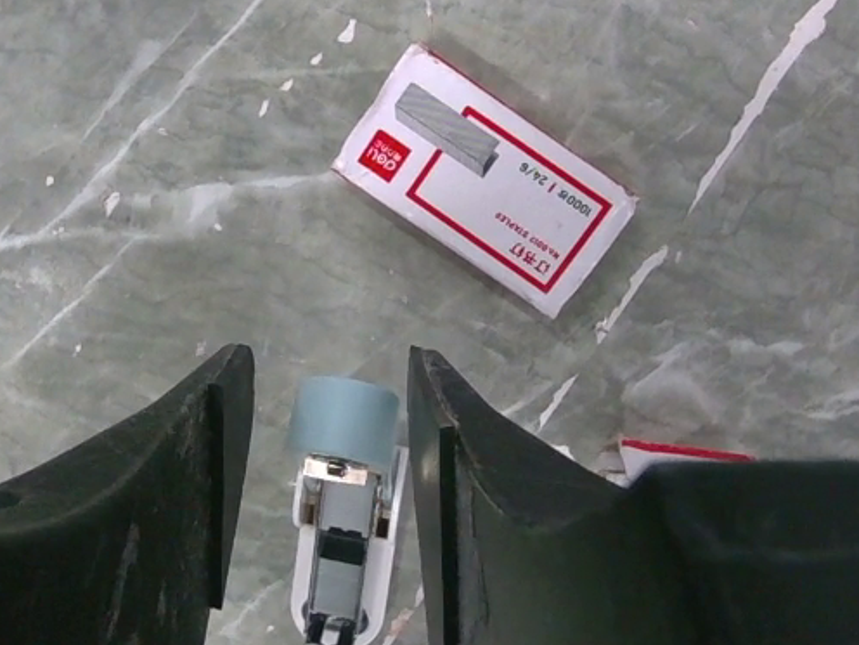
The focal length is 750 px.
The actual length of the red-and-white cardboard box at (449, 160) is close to 3 inches.
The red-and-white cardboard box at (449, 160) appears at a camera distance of 7 inches.
